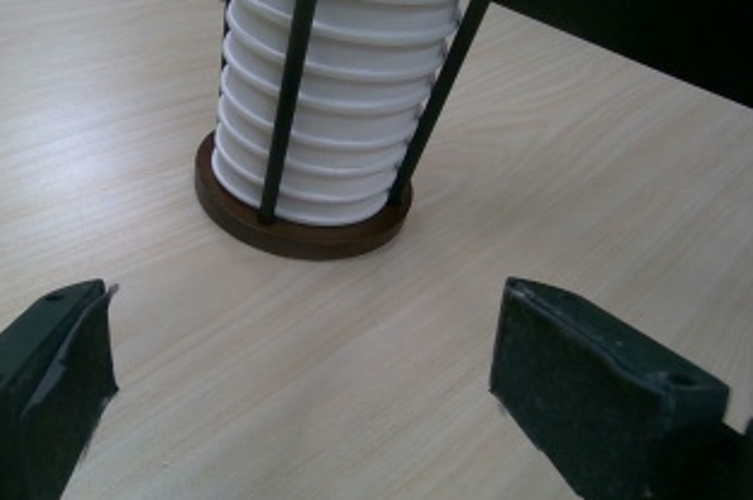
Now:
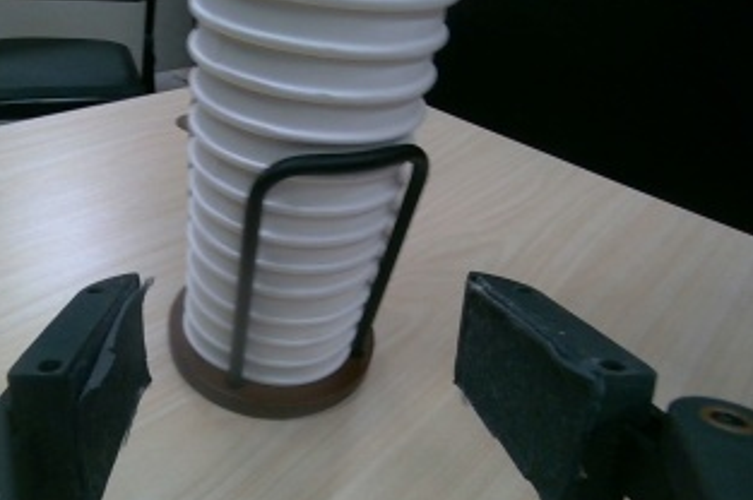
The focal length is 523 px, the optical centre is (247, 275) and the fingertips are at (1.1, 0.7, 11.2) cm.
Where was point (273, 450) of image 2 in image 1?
[304, 287]
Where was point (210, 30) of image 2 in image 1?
out of view
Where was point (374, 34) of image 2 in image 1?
out of view
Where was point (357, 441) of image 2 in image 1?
[392, 284]
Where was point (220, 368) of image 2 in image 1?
[250, 205]
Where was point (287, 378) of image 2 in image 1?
[322, 217]
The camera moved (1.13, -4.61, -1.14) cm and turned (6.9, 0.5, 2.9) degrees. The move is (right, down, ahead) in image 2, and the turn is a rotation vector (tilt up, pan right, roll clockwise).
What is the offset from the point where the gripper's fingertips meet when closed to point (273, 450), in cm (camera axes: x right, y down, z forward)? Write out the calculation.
Same point in image 1: (304, 287)
Lens distortion: small
With the camera's turn undone = (304, 287) rotated by (-6.9, -0.5, -2.9) degrees = (302, 348)
Disparity in y = 348 - 450 = -102 px
Pixels from centre = 348 - 275 = 73 px
Depth = (focal length * move down - pixels from centre * move ahead) / disparity = (523 * (-4.61) - 73 * (-1.14)) / (-102) = (-2411.03 - (-83.22)) / (-102) = -2327.81 / (-102) = 22.8 cm
Right of the camera = (x - centre x) * depth / focal length = (273 - 247) * 22.8 / 523 = 1.1 cm
Down from the camera = (y - centre y) * depth / focal length = (450 - 275) * 22.8 / 523 = 7.6 cm
Offset = (right, down, depth) - fingertips = (1.1, 7.6, 22.8) - (1.1, 0.7, 11.2) = (0.0, 6.9, 11.6) cm
Is that point where the fingertips would close? no
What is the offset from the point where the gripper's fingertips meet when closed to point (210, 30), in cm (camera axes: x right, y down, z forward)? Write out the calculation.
Same point in image 1: out of view, so can't triangulate
Depth: about 16.4 cm
Right of the camera = (x - centre x) * depth / focal length = (210 - 247) * 16.4 / 523 = -1.2 cm
Down from the camera = (y - centre y) * depth / focal length = (30 - 275) * 16.4 / 523 = -7.7 cm
Offset = (right, down, depth) - fingertips = (-1.2, -7.7, 16.4) - (1.1, 0.7, 11.2) = (-2.3, -8.4, 5.2) cm
Is that point where the fingertips would close? no
